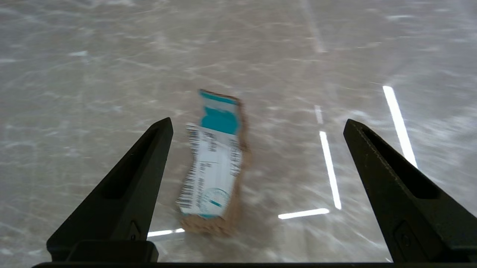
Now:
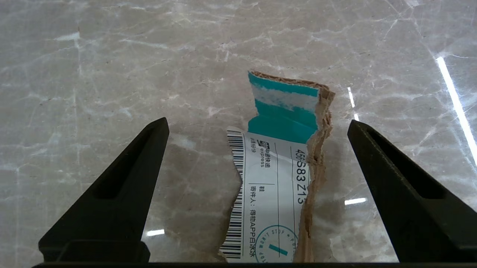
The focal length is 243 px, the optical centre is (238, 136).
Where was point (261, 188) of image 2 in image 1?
[207, 164]
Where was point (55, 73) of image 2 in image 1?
[66, 78]
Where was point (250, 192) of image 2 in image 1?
[200, 167]
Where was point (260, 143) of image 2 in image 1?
[209, 135]
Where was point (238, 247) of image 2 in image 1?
[189, 201]
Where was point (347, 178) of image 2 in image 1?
[266, 161]
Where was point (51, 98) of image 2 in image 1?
[62, 96]
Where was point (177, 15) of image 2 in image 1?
[159, 44]
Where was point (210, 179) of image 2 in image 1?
[174, 158]
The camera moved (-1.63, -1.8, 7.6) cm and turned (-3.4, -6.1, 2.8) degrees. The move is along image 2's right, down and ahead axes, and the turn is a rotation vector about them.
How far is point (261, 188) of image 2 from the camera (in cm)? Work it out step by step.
In image 1: (207, 164)
Lens distortion: small
Corrected for the turn = (207, 164) rotated by (3.4, 6.1, -2.8) degrees = (234, 150)
Parallax in y = 150 - 188 = -38 px
Pixels from centre = 150 - 136 = 14 px
Depth = (focal length × move down - pixels from centre × move ahead) / parallax = (243 × (-1.8) - 14 × 7.6) / (-38) = (-437.4 - 106.4) / (-38) = -543.8 / (-38) = 14.3 cm
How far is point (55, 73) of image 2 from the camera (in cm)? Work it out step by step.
In image 1: (66, 78)
Lens distortion: small
Corrected for the turn = (66, 78) rotated by (3.4, 6.1, -2.8) degrees = (97, 74)
Parallax in x = 97 - 55 = 42 px
Pixels from centre = 97 - 238 = -141 px
Depth = (focal length × move right - pixels from centre × move ahead) / parallax = (243 × (-1.63) - (-141) × 7.6) / 42 = (-396.09 - (-1071.6)) / 42 = 675.51 / 42 = 16.1 cm
